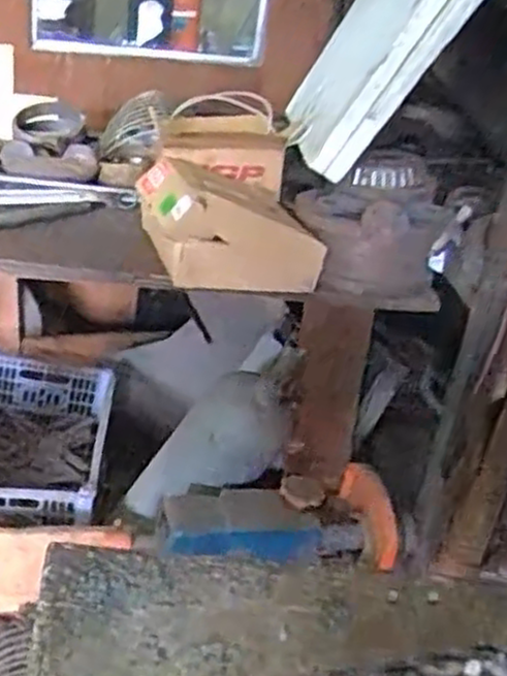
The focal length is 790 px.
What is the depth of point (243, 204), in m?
1.166
